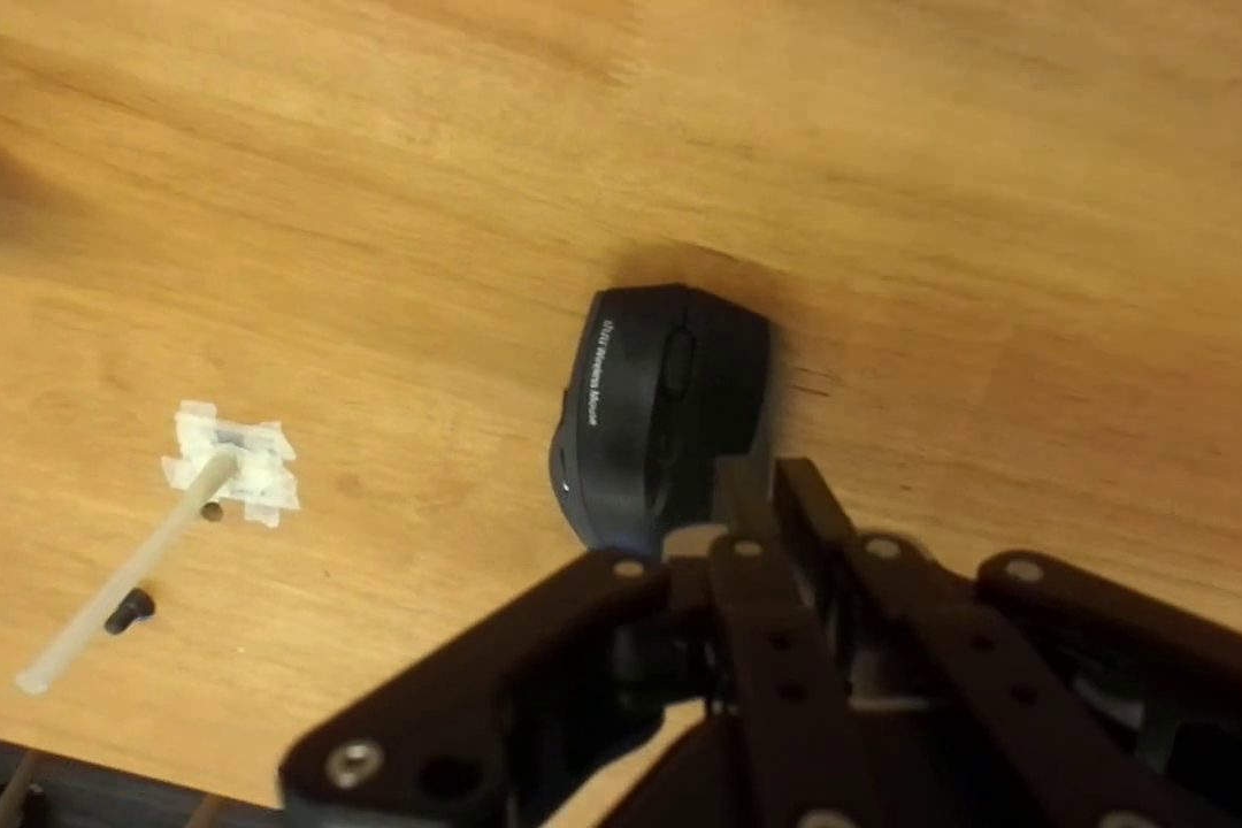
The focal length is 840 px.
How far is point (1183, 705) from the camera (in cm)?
10.1
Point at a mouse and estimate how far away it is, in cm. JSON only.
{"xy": [652, 413], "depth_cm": 24.2}
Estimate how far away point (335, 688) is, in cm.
33.9
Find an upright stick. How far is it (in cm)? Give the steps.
Location: (129, 569)
Opposite edges: (25, 692), (238, 451)
Size in pixels = √((238 - 25)² + (692 - 451)²) = 322 px
Physical size ≈ 10.1 cm
Depth = focal length × physical size / size in pixels = 840 × 10.1 / 322 = 26.3 cm
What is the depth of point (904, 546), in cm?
12.8
